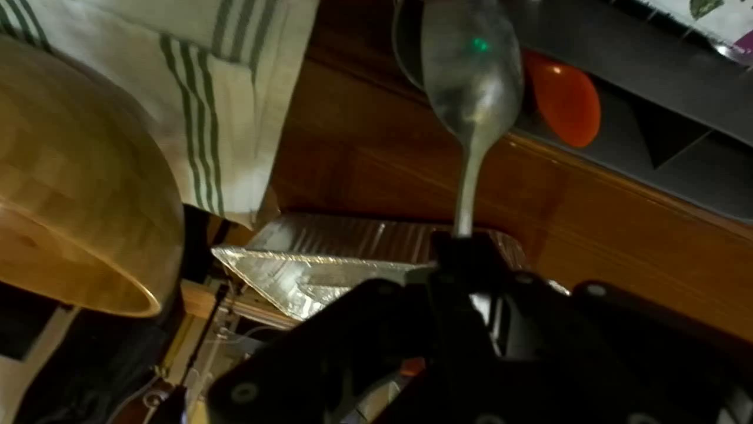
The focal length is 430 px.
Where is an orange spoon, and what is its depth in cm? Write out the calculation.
Position in the image: (567, 102)
Edges: (535, 105), (594, 86)
Size in pixels = √((594 − 535)² + (105 − 86)²) = 62 px
Physical size ≈ 3.3 cm
Distance = focal length × physical size ÷ size in pixels = 430 × 3.3 ÷ 62 = 22.9 cm
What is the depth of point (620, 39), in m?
0.261
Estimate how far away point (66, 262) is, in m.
0.415
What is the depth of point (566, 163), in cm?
30.6
